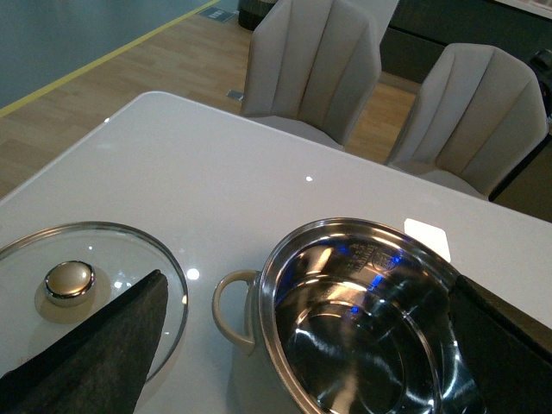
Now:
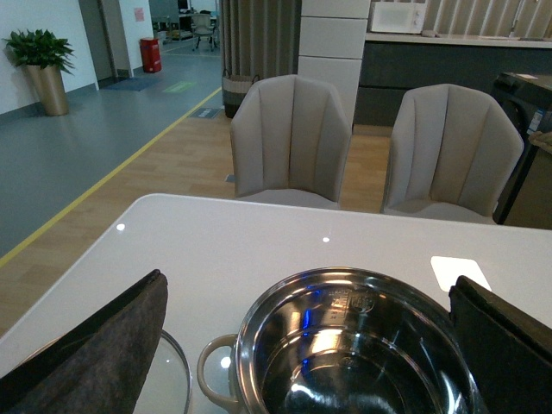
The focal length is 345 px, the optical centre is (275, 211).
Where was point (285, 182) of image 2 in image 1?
[295, 112]
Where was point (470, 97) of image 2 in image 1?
[512, 67]
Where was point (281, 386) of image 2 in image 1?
[286, 327]
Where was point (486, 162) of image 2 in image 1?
[502, 141]
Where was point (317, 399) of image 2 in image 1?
[321, 347]
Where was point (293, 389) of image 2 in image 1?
[298, 332]
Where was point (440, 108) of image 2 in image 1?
[477, 71]
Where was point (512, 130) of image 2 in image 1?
[542, 114]
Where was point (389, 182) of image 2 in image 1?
[401, 138]
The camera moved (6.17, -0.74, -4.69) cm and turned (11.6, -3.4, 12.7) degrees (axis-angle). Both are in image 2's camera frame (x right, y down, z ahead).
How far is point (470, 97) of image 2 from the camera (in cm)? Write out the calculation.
Match in image 1: (512, 67)
Lens distortion: small
Corrected for the turn = (512, 67) rotated by (-11.6, 3.4, -12.7) degrees = (495, 91)
Parallax in x = 495 - 470 = 25 px
Pixels from centre = 495 - 275 = 220 px
Depth = (focal length * move right - pixels from centre * move ahead) / parallax = (345 * 6.17 - 220 * (-4.69)) / 25 = (2128.65 - (-1031.8)) / 25 = 3160.45 / 25 = 126.4 cm
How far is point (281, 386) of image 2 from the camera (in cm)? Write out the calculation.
Match in image 1: (286, 327)
Lens distortion: small
Corrected for the turn = (286, 327) rotated by (-11.6, 3.4, -12.7) degrees = (345, 404)
Parallax in x = 345 - 281 = 64 px
Pixels from centre = 345 - 275 = 70 px
Depth = (focal length * move right - pixels from centre * move ahead) / parallax = (345 * 6.17 - 70 * (-4.69)) / 64 = (2128.65 - (-328.3)) / 64 = 2456.95 / 64 = 38.4 cm
